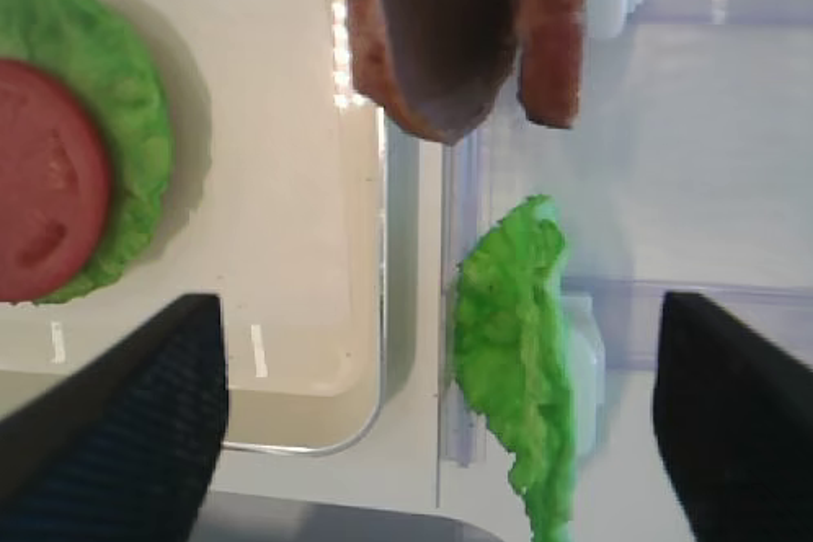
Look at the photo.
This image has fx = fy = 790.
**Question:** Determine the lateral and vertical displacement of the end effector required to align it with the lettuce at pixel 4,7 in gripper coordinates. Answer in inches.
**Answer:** left: 5.7 in; up: 0.9 in

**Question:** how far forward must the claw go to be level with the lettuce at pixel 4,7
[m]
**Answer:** 0.169 m

